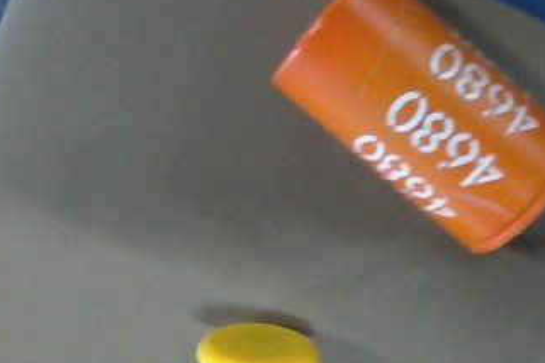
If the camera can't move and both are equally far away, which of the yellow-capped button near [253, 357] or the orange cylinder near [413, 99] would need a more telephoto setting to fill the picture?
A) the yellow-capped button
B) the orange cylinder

A) the yellow-capped button

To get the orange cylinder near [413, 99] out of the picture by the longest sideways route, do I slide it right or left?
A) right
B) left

B) left

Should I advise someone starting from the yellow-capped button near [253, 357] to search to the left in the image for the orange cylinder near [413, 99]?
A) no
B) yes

A) no

